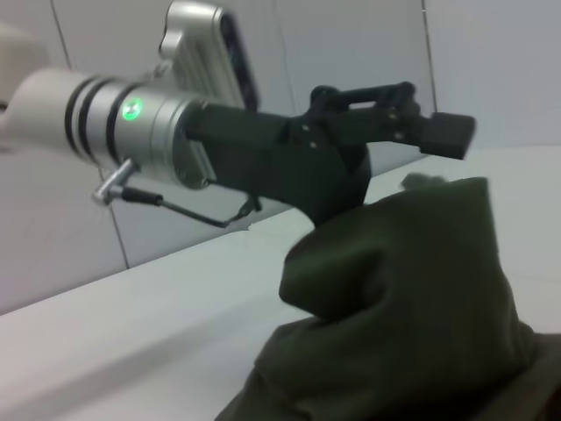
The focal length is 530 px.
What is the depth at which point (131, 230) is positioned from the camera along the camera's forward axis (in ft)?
2.820

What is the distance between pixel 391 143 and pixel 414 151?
0.074m

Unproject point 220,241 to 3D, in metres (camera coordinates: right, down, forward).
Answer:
(-0.111, 0.050, 0.897)

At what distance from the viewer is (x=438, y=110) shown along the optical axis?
1.233 metres

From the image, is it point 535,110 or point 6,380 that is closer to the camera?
point 6,380

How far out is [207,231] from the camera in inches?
36.99

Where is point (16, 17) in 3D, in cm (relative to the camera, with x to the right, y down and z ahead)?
(-37.6, -27.2, 74.6)

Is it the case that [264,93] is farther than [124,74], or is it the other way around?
[264,93]

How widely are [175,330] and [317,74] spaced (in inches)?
25.62

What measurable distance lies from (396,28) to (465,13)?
0.141m

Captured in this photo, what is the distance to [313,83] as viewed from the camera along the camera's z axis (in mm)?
1048

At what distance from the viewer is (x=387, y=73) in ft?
3.784

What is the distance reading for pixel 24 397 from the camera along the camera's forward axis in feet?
1.619

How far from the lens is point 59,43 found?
78.1cm

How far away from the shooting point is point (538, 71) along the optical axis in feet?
3.373

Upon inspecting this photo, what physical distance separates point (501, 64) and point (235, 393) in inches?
36.38

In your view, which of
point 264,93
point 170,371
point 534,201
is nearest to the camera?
point 170,371

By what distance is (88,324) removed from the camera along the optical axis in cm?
64.8

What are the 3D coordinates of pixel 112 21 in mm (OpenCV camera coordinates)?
(-265, -291, 820)

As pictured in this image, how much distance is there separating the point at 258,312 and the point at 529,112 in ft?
2.562

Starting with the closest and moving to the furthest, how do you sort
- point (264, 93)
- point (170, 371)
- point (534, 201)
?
1. point (170, 371)
2. point (534, 201)
3. point (264, 93)

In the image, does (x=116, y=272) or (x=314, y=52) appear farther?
(x=314, y=52)

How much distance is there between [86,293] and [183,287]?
0.544ft
